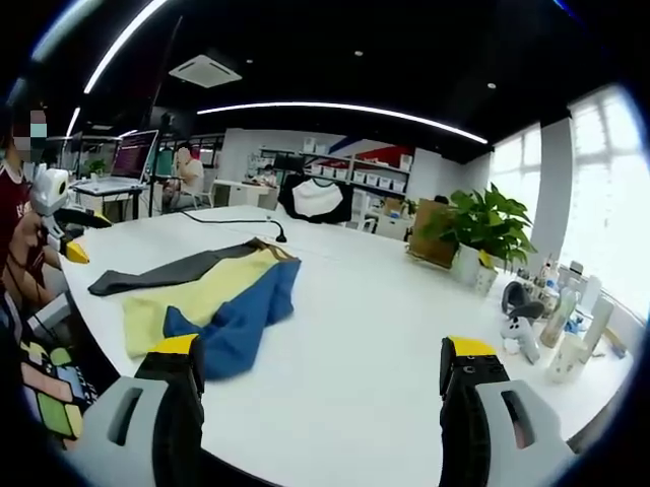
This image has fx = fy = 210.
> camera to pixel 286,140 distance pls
The depth is 5.34 m.
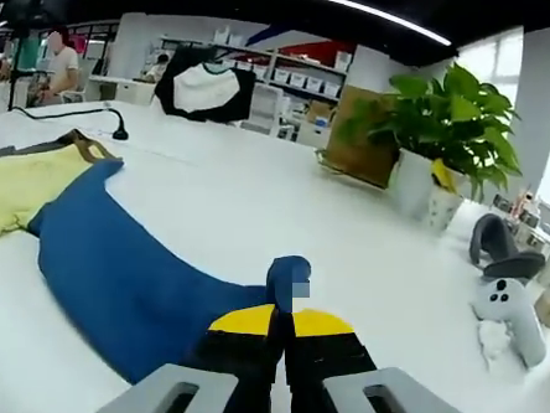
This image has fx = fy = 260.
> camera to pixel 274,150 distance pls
The depth is 0.76 m.
